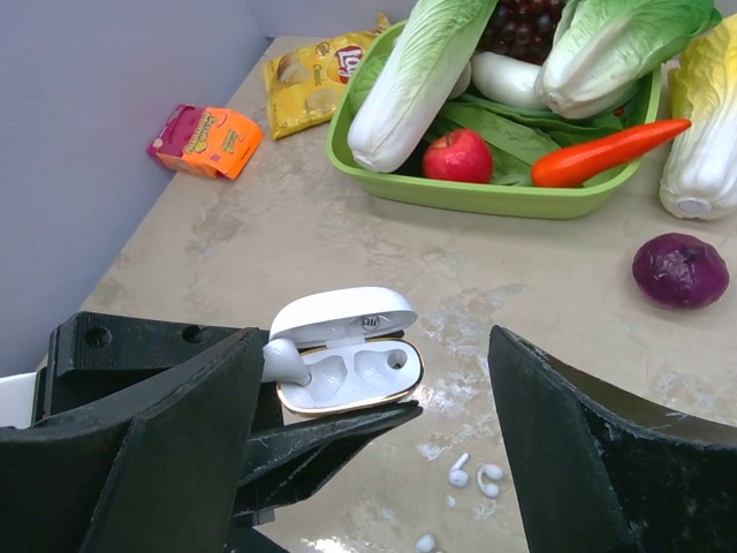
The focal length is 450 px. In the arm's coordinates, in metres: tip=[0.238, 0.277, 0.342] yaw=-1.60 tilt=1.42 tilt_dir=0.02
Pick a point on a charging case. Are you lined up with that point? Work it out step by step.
Charging case: at (351, 373)
Spot straight below the gripper: (391, 362)
Gap right in the picture: about -0.014 m
Gap up in the picture: about -0.004 m
Picture right, in the arm's axes = (cos(yaw), sin(yaw)) = (cos(-1.60), sin(-1.60)) = (-0.029, -1.000)
Picture up, in the arm's axes = (-sin(yaw), cos(yaw)) = (1.000, -0.029)
Move = gap right * picture right + gap up * picture up = -0.014 * (-0.029, -1.000) + (-0.004) * (1.000, -0.029) = (-0.004, 0.014) m
Target = tip + move = (0.238, 0.277) + (-0.004, 0.014) = (0.234, 0.291) m
Distance to move = sqrt((-0.004)^2 + 0.014^2) = 0.015 m
Lined up (within 0.02 m)? 0.015 < 0.02, so yes
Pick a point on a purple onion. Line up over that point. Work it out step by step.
Purple onion: at (679, 271)
Spot straight below the gripper: (391, 362)
Gap right in the picture: about 0.202 m
Gap up in the picture: about 0.154 m
Picture right, in the arm's axes = (cos(yaw), sin(yaw)) = (cos(-1.60), sin(-1.60)) = (-0.029, -1.000)
Picture up, in the arm's axes = (-sin(yaw), cos(yaw)) = (1.000, -0.029)
Move = gap right * picture right + gap up * picture up = 0.202 * (-0.029, -1.000) + 0.154 * (1.000, -0.029) = (0.148, -0.206) m
Target = tip + move = (0.238, 0.277) + (0.148, -0.206) = (0.386, 0.071) m
Distance to move = sqrt(0.148^2 + (-0.206)^2) = 0.254 m
Lined up before the move (within 0.02 m)? 0.254 >= 0.02, so no
